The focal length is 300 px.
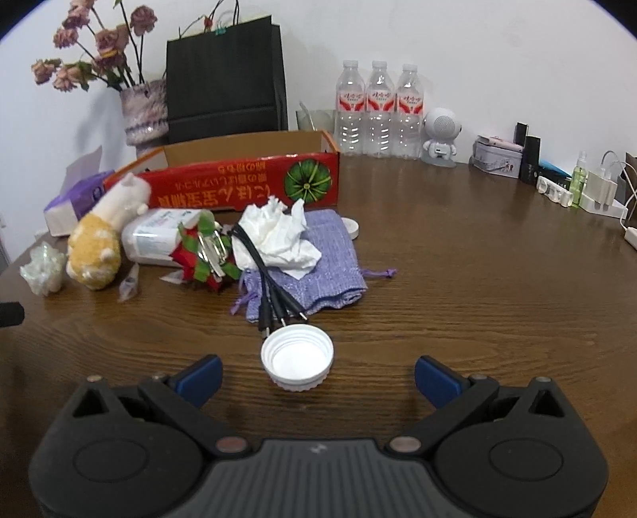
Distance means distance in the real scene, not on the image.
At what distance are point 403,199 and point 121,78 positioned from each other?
0.690 metres

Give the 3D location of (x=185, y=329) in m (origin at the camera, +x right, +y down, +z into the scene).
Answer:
(-0.101, 0.031, 0.204)

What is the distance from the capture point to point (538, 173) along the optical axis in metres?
0.505

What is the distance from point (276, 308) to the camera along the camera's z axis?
201 millimetres

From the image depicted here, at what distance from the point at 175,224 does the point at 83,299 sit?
13.2 cm

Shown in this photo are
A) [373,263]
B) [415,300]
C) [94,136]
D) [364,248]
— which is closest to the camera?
[415,300]

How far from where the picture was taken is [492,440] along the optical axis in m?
0.051

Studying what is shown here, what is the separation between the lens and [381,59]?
508mm

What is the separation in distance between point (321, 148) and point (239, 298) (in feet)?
1.180

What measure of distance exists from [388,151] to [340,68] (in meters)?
0.227

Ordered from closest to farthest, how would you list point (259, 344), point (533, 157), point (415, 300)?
point (259, 344), point (415, 300), point (533, 157)

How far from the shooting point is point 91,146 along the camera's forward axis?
657mm

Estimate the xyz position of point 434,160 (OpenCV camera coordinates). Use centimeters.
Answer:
(25.4, -28.2, 58.2)

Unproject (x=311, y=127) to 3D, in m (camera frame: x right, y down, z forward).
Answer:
(-0.019, -0.361, 0.600)

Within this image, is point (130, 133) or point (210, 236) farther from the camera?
point (130, 133)

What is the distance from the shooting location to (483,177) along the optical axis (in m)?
0.526

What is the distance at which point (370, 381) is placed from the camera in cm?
16.9

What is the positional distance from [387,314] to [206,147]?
45.3 cm

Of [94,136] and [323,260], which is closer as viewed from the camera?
[323,260]

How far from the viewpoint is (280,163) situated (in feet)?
1.077

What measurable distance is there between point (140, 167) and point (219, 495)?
53.9 centimetres

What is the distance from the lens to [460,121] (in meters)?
0.570

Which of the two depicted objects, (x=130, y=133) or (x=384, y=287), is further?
(x=130, y=133)
